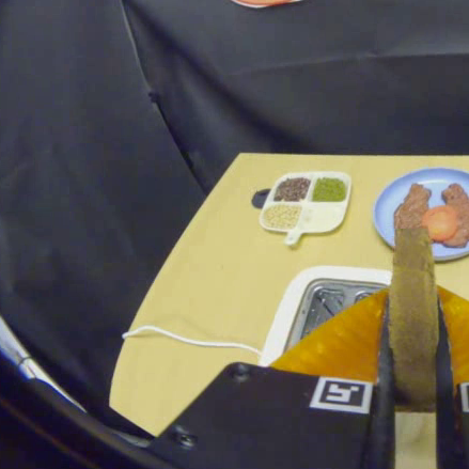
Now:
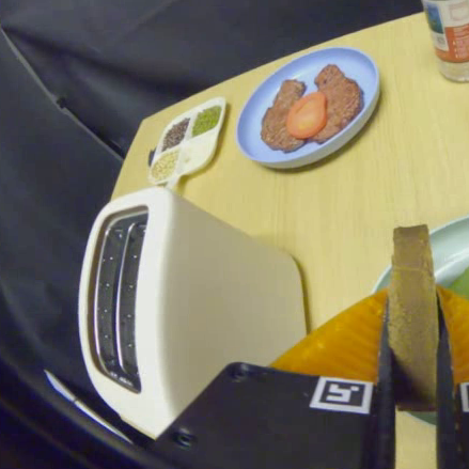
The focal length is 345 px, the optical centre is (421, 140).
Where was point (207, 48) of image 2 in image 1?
[328, 117]
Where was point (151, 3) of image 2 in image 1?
[292, 56]
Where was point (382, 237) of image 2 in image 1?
out of view
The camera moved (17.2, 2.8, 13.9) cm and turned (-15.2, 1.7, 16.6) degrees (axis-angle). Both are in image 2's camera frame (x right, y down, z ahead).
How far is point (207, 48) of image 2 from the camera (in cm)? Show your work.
Same point in image 1: (328, 117)
Lens distortion: too large to triangulate
Depth by eye ≈ 58.9 cm
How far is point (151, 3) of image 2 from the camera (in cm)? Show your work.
Same point in image 1: (292, 56)
Lens distortion: too large to triangulate
Depth by eye ≈ 46.4 cm
